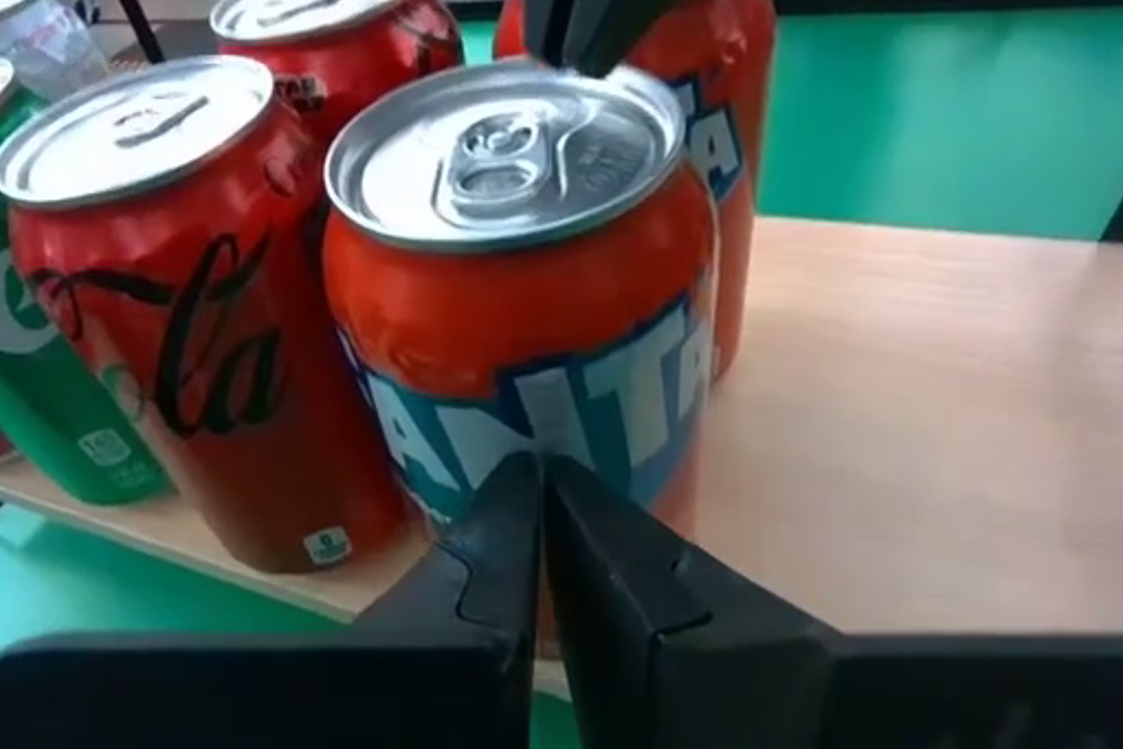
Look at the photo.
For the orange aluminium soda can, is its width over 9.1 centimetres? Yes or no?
no
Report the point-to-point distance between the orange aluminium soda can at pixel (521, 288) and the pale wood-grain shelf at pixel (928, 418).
16.6 centimetres
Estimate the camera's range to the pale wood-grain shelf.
20.1 centimetres
